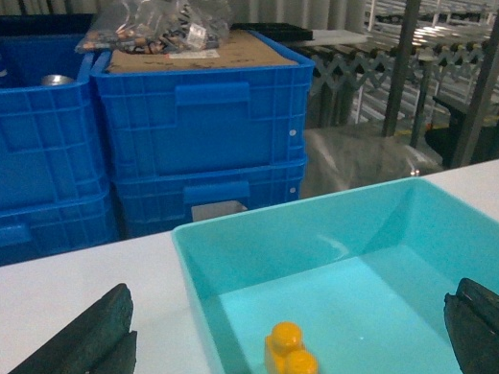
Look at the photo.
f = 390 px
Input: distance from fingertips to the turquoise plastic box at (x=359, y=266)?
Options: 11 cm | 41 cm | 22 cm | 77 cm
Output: 41 cm
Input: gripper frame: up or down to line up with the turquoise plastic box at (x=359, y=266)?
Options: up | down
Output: down
